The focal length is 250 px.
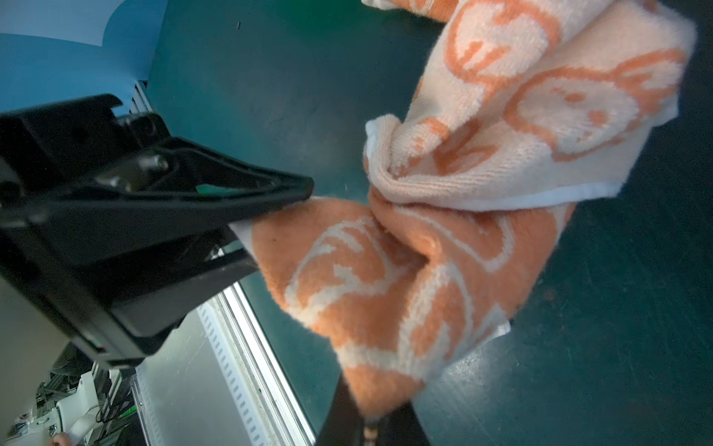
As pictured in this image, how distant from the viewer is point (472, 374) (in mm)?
189

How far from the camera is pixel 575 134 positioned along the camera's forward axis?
9.1cm

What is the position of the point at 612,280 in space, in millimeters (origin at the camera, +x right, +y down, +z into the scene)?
(147, 39, 144)

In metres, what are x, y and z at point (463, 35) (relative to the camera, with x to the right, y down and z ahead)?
(0.041, -0.064, 0.097)

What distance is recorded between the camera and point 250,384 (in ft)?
1.131

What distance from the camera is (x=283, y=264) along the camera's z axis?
8.1 cm

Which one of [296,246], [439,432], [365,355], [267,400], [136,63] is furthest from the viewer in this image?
[136,63]

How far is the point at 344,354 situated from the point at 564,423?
7.55 inches

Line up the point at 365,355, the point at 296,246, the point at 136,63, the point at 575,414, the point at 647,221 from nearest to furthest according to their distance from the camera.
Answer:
the point at 365,355
the point at 296,246
the point at 647,221
the point at 575,414
the point at 136,63

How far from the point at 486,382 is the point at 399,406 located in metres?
0.165

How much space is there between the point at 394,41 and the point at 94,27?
54.3 centimetres

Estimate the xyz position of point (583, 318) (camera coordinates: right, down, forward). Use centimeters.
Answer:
(13.8, 6.3, 15.2)

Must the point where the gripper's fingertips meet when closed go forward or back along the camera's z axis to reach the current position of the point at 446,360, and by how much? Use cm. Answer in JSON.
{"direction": "back", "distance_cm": 2.8}

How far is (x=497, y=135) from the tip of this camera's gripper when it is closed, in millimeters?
94

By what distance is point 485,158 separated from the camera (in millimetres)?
90

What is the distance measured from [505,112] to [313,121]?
20.0 cm

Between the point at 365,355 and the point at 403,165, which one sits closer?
the point at 365,355

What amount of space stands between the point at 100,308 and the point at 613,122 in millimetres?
199

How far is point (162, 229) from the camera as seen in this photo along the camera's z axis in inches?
3.49

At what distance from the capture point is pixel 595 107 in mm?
93

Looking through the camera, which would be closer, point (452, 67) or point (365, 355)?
point (365, 355)

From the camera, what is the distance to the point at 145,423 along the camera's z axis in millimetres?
589

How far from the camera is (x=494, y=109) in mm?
97

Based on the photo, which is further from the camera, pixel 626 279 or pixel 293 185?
pixel 626 279

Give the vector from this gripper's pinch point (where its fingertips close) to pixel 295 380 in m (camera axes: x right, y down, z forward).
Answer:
(-0.073, 0.141, 0.204)

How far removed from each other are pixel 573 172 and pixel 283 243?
113mm

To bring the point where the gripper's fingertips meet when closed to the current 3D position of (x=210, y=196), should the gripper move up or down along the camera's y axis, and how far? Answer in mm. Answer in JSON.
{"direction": "up", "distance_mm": 55}
